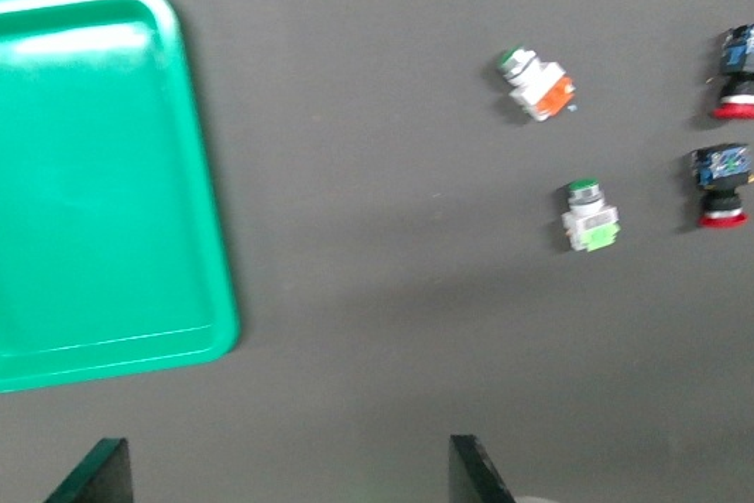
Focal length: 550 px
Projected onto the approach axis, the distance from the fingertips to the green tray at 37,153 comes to 0.323 metres.
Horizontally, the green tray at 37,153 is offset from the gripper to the left.
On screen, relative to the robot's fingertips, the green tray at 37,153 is higher.
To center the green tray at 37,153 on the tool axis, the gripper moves 0.243 metres to the left and 0.133 metres up.
